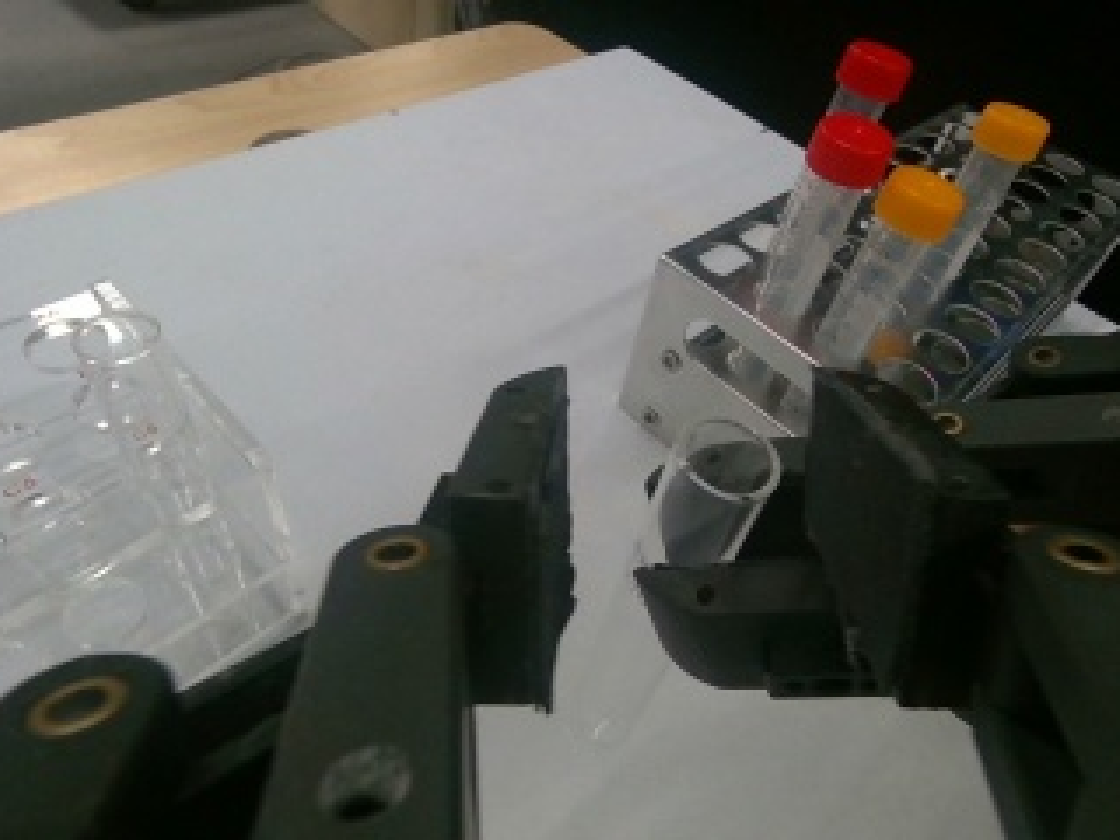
Query: I'm about to grab the red cap located at (x=852, y=145). How wide is it?
Result: 2.0 cm
Query: Give me the depth of the red cap located at (x=852, y=145).
Result: 19.6 cm
